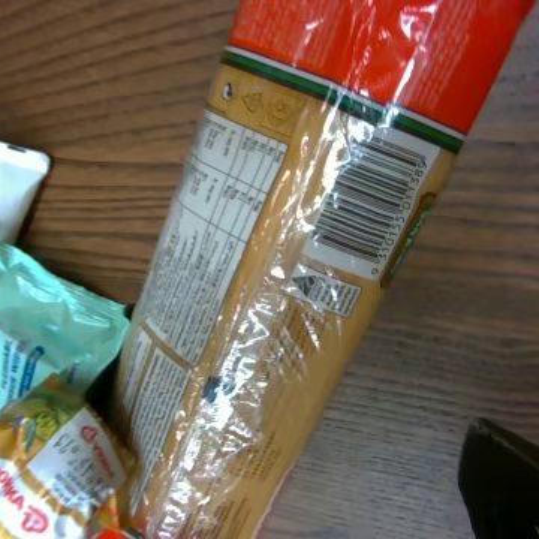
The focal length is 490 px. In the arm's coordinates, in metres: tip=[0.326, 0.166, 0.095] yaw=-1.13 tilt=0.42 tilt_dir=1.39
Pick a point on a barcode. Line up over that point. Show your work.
Barcode: at (369, 202)
Where the gripper would land: (297, 334)
Offset right in the picture ≈ 0.020 m
Offset up in the picture ≈ 0.043 m
Picture right, in the arm's axes = (cos(yaw), sin(yaw)) = (cos(-1.13), sin(-1.13)) = (0.427, -0.904)
Picture up, in the arm's axes = (-sin(yaw), cos(yaw)) = (0.904, 0.427)
Move = offset right × picture right + offset up × picture up = 0.020 × (0.427, -0.904) + 0.043 × (0.904, 0.427) = (0.047, 0.000) m
New position = tip + move = (0.326, 0.166) + (0.047, 0.000) = (0.373, 0.166) m
Length of the move = √(0.047² + 0.000²) = 0.047 m
Lined up before the move (within 0.02 m)? 0.047 ≥ 0.02, so no
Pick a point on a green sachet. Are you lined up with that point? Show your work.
Green sachet: at (50, 328)
Where the gripper would land: (297, 334)
Offset right in the picture ≈ -0.111 m
Offset up in the picture ≈ -0.015 m
Picture right, in the arm's axes = (cos(yaw), sin(yaw)) = (cos(-1.13), sin(-1.13)) = (0.427, -0.904)
Picture up, in the arm's axes = (-sin(yaw), cos(yaw)) = (0.904, 0.427)
Move = offset right × picture right + offset up × picture up = -0.111 × (0.427, -0.904) + (-0.015) × (0.904, 0.427) = (-0.061, 0.094) m
New position = tip + move = (0.326, 0.166) + (-0.061, 0.094) = (0.265, 0.260) m
Length of the move = √((-0.061)² + 0.094²) = 0.112 m
Lined up (within 0.02 m)? 0.112 ≥ 0.02, so no
